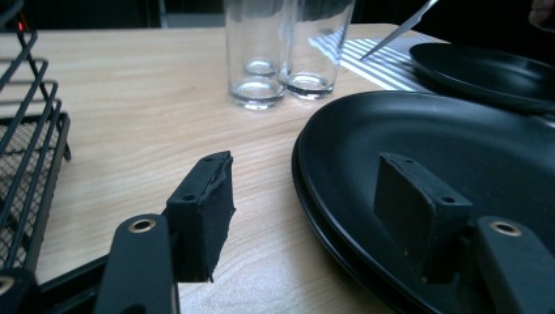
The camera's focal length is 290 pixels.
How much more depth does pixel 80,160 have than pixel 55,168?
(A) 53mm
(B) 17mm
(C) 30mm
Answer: A
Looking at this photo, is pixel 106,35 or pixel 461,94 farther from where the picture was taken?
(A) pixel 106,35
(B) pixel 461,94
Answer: A
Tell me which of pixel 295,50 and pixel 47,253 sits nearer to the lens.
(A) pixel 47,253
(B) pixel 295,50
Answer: A
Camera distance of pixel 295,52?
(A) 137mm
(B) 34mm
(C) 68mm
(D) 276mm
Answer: D
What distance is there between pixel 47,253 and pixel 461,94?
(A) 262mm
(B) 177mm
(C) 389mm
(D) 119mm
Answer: C
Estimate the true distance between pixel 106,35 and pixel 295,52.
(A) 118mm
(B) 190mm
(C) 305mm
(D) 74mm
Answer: C
